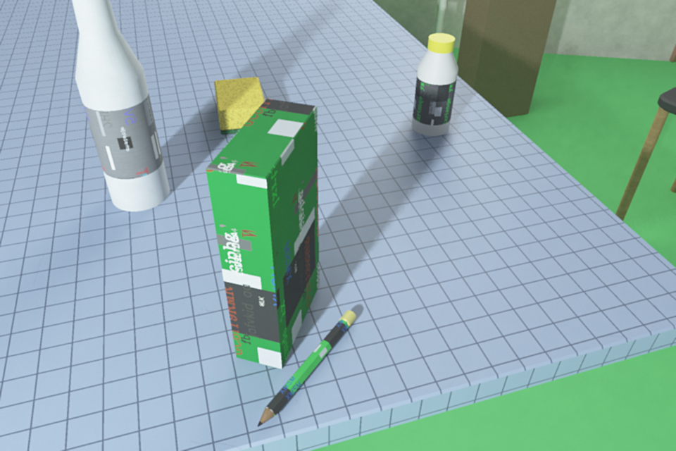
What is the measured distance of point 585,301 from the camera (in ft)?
1.606

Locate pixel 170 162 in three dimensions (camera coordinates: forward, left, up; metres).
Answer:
(0.654, 0.195, 0.074)

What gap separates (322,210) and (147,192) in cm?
18.0

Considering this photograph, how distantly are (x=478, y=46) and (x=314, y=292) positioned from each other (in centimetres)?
187.0

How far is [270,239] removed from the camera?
0.347m

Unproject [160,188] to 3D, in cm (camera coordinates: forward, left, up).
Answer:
(58.3, 18.5, 3.9)

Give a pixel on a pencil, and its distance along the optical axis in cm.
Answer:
(307,367), 42.0 cm

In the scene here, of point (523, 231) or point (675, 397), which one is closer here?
point (523, 231)

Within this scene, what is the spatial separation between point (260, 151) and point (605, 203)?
5.946ft

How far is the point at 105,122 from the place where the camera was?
516 millimetres

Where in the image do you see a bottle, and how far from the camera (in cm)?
(435,87), 66.8 cm

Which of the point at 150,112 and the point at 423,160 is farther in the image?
the point at 423,160

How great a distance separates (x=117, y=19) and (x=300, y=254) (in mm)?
817

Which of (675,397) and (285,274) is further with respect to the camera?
(675,397)

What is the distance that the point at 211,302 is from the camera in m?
0.483

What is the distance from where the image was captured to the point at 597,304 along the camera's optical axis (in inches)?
19.17

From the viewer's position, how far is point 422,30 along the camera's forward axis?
290.8 centimetres

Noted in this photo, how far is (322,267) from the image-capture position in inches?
20.42

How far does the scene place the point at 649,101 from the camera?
97.51 inches
